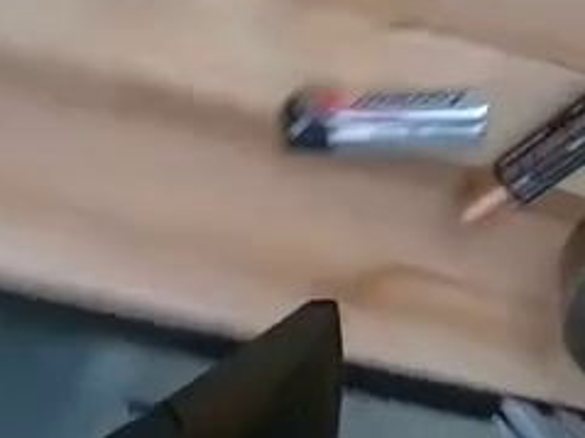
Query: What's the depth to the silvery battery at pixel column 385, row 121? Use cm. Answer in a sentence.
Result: From the viewpoint of this photo, the silvery battery at pixel column 385, row 121 is 19.9cm away.
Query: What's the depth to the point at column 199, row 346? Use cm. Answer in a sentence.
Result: From the viewpoint of this photo, the point at column 199, row 346 is 29.2cm away.
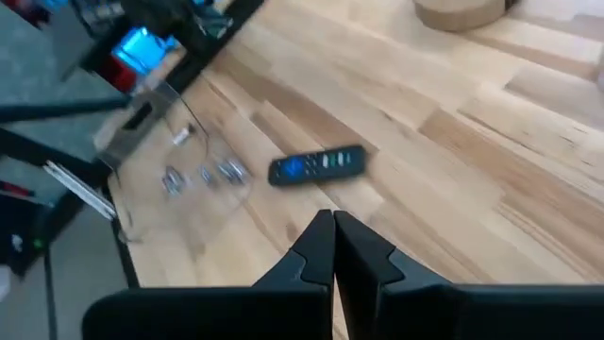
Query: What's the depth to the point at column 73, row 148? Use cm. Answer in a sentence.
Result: From the viewpoint of this photo, the point at column 73, row 148 is 61.2cm away.
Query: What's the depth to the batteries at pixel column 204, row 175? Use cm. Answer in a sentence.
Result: From the viewpoint of this photo, the batteries at pixel column 204, row 175 is 52.2cm away.
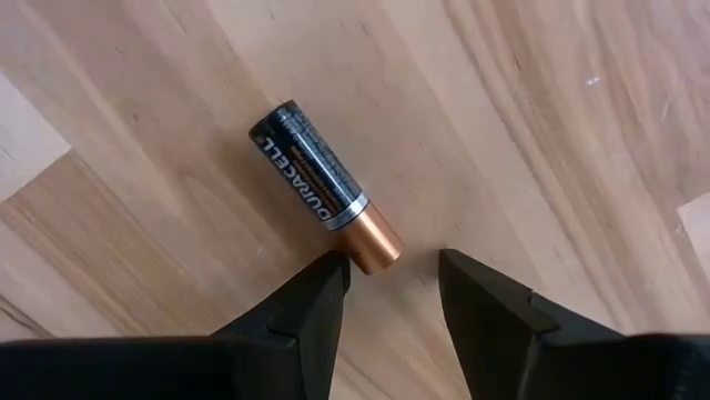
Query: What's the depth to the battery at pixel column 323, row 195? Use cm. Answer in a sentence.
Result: From the viewpoint of this photo, the battery at pixel column 323, row 195 is 8.9cm away.
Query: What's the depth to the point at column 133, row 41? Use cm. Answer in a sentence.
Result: From the viewpoint of this photo, the point at column 133, row 41 is 8.9cm away.
